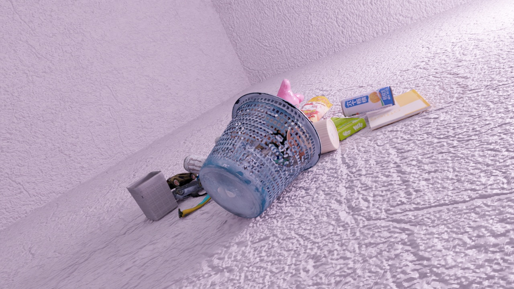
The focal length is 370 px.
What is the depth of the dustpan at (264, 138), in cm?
103.2
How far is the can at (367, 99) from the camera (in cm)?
98.7
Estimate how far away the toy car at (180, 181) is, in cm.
117.4
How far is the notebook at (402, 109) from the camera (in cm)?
96.8
